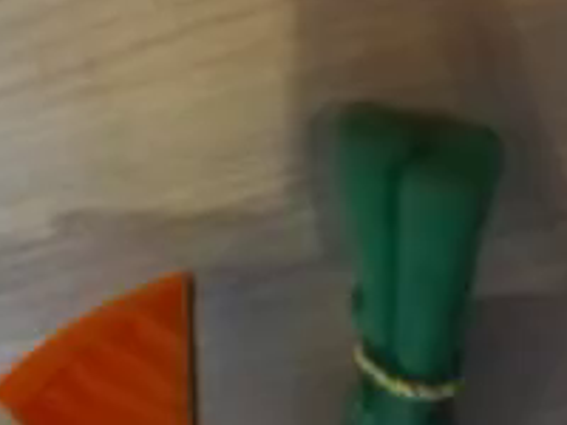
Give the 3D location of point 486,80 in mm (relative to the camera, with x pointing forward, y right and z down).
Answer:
(196, 36, -24)

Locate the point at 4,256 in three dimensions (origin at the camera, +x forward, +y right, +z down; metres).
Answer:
(0.198, -0.055, 0.009)

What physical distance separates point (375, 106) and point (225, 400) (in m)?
0.069

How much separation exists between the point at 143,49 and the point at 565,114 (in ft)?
0.260

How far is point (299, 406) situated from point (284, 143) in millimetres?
58

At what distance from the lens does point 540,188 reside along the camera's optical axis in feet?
0.673

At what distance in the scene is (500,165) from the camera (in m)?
0.188

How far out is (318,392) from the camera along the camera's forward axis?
8.52 inches

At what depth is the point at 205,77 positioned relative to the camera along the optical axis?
19.0cm

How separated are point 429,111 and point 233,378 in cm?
6.6

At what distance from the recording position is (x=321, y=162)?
0.650 ft

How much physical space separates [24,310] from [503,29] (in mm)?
105

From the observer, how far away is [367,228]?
18.9cm

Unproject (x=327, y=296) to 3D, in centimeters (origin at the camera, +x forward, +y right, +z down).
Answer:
(20.8, 0.9, 1.7)

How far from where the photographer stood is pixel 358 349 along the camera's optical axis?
0.651 feet

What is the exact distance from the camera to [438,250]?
181mm

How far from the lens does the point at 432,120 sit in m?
0.193
